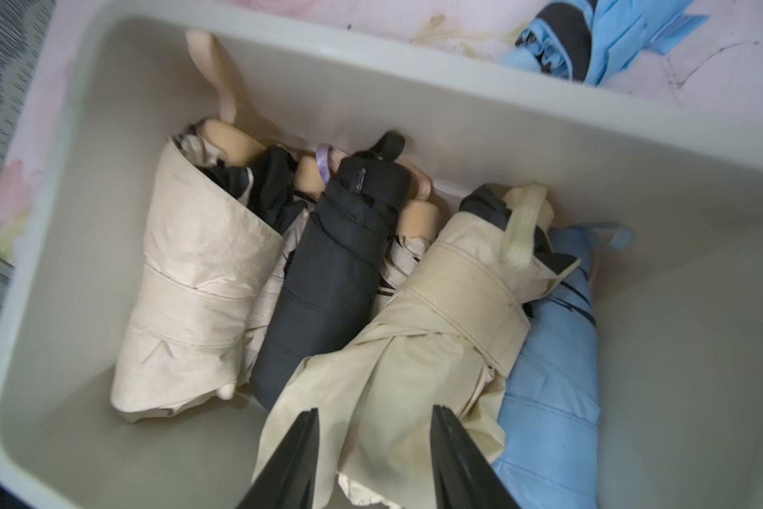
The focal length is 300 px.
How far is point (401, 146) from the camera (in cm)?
14.6
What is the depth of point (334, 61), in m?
0.111
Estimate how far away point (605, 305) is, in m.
0.171
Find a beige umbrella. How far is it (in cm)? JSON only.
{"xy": [410, 342], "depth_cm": 12.7}
